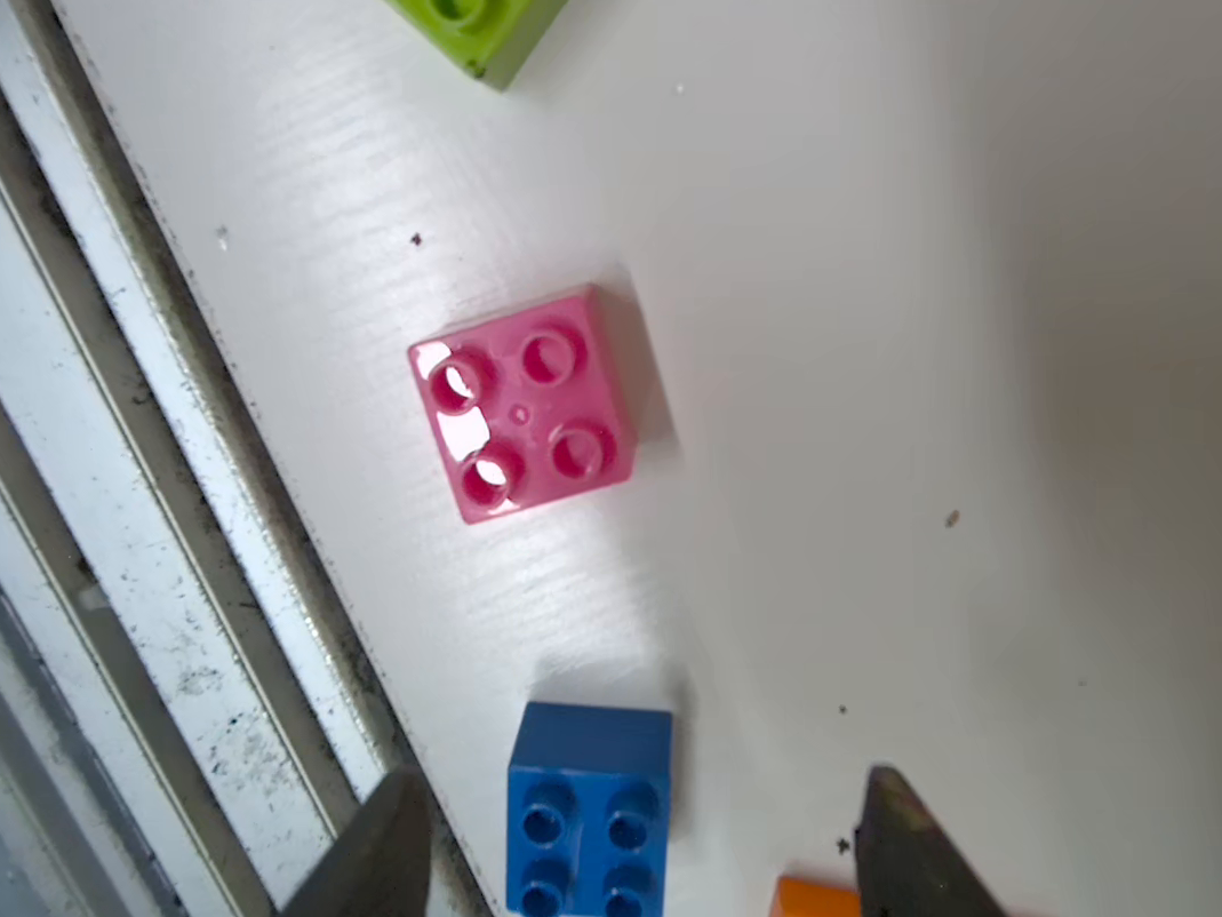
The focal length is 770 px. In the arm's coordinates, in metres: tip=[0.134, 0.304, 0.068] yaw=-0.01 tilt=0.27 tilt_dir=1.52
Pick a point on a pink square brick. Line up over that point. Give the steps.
Pink square brick: pixel (518, 385)
Spot straight below the gripper: (633, 578)
Gap right in the image: about -0.019 m
Gap up in the image: about 0.043 m
Image right, in the arm's axes = (cos(yaw), sin(yaw)) = (cos(-0.01), sin(-0.01)) = (1.000, -0.010)
Image up, in the arm's axes = (-sin(yaw), cos(yaw)) = (0.010, 1.000)
Move = gap right * image right + gap up * image up = -0.019 * (1.000, -0.010) + 0.043 * (0.010, 1.000) = (-0.019, 0.043) m
New position = tip + move = (0.134, 0.304) + (-0.019, 0.043) = (0.115, 0.347) m
Distance to move = sqrt((-0.019)^2 + 0.043^2) = 0.047 m
Lined up before moving (within 0.02 m)? 0.047 >= 0.02, so no
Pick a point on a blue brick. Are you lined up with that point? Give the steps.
Blue brick: pixel (593, 757)
Spot straight below the gripper: (633, 578)
Gap right in the image: about -0.008 m
Gap up in the image: about -0.028 m
Image right, in the arm's axes = (cos(yaw), sin(yaw)) = (cos(-0.01), sin(-0.01)) = (1.000, -0.010)
Image up, in the arm's axes = (-sin(yaw), cos(yaw)) = (0.010, 1.000)
Move = gap right * image right + gap up * image up = -0.008 * (1.000, -0.010) + (-0.028) * (0.010, 1.000) = (-0.008, -0.028) m
New position = tip + move = (0.134, 0.304) + (-0.008, -0.028) = (0.126, 0.276) m
Distance to move = sqrt((-0.008)^2 + (-0.028)^2) = 0.029 m
Lined up (within 0.02 m)? 0.029 >= 0.02, so no
